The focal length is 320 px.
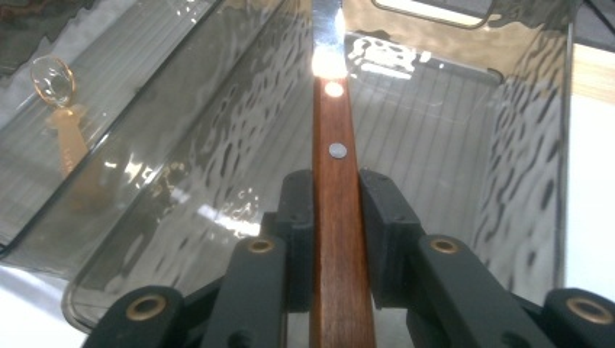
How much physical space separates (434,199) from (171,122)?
0.165 m

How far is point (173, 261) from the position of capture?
0.529 feet

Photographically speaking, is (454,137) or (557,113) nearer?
(557,113)

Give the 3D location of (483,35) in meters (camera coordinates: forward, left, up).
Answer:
(0.236, -0.133, 0.105)

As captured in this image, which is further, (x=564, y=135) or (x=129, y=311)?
(x=564, y=135)

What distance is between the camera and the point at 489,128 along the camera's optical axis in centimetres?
22.7

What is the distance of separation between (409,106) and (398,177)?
2.45 inches

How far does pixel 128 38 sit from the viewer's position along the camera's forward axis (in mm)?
272

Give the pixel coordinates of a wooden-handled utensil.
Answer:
[337,239]

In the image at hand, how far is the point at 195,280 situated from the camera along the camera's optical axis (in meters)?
0.177

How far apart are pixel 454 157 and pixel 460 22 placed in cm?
10.5

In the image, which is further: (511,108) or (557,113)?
(511,108)

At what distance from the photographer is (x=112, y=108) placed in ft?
0.777

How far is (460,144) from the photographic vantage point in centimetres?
22.1

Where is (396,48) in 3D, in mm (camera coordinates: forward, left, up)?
(266, -76, 106)

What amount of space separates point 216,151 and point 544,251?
5.95 inches

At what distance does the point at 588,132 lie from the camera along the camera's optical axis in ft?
0.747

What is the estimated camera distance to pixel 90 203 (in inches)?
5.51
